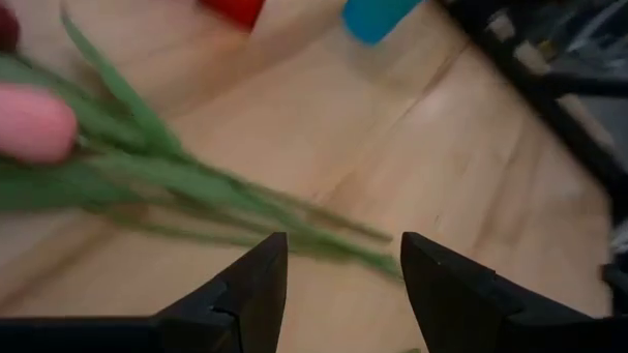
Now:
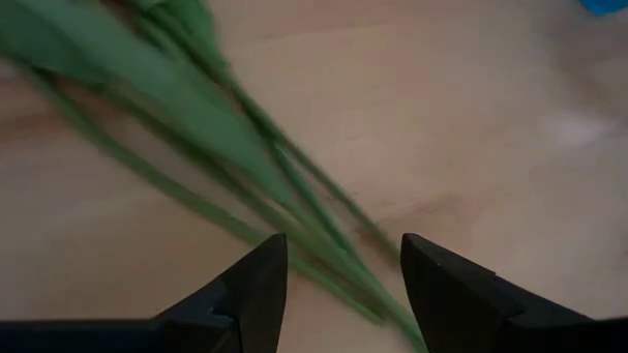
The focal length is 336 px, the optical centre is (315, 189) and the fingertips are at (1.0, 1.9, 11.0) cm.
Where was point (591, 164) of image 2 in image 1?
[415, 124]
